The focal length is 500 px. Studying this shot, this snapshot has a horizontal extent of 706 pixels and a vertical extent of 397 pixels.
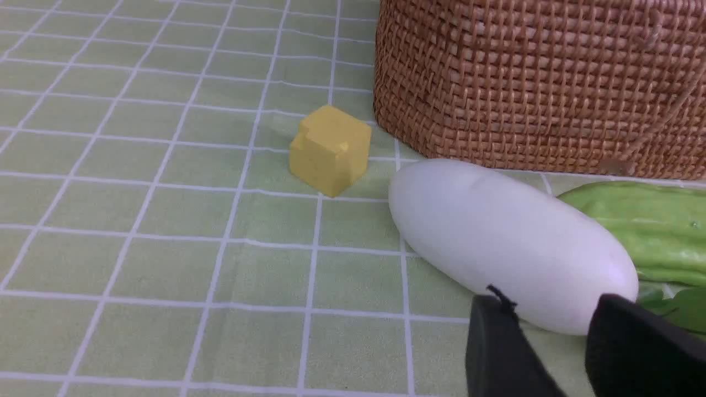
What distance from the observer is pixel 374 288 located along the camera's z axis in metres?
0.25

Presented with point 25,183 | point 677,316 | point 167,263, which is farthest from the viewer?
point 25,183

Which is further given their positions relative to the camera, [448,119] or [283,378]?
[448,119]

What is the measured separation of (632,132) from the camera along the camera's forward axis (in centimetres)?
29.5

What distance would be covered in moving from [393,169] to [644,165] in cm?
15.8

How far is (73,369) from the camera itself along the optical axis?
0.20 meters

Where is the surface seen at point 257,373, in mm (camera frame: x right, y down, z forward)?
(-42, 71, 211)

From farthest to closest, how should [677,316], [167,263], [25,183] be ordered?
[25,183] → [167,263] → [677,316]

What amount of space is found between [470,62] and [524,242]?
0.11 metres

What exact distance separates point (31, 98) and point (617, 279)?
0.36 m

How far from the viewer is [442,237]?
228 millimetres

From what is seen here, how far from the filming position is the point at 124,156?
299 mm

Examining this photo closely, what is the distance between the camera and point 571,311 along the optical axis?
207 millimetres

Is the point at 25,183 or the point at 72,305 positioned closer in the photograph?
the point at 72,305

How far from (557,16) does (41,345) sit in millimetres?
283

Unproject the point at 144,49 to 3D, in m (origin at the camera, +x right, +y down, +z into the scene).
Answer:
(-0.163, -0.120, 0.385)

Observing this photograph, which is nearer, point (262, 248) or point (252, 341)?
point (252, 341)

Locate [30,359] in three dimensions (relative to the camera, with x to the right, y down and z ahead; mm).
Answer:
(-135, 64, 207)

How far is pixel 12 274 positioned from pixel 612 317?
250mm

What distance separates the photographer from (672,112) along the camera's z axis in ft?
0.92

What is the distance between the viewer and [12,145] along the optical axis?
0.973ft

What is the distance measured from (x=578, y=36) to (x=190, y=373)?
24.6cm

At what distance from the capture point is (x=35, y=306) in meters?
0.22
